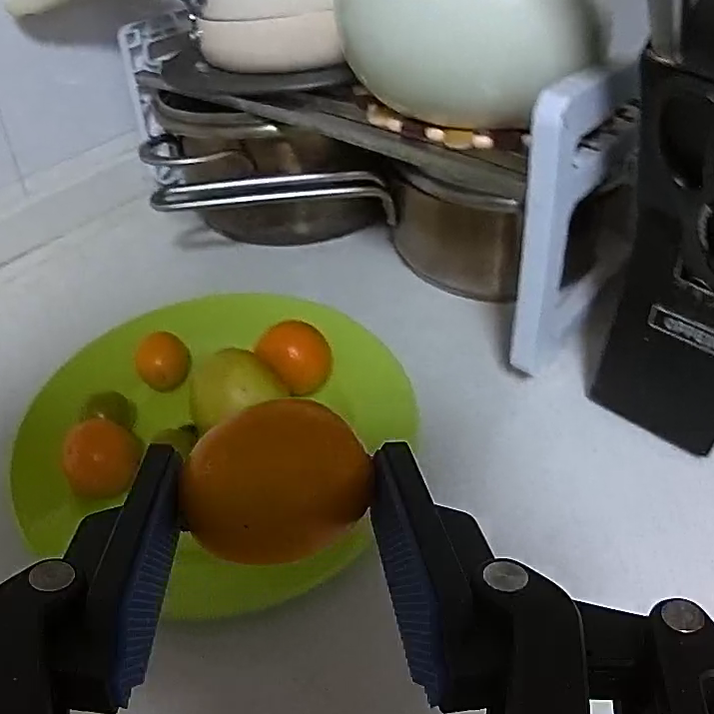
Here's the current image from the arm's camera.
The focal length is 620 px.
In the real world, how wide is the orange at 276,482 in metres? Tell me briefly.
Around 0.035 metres, I'd say.

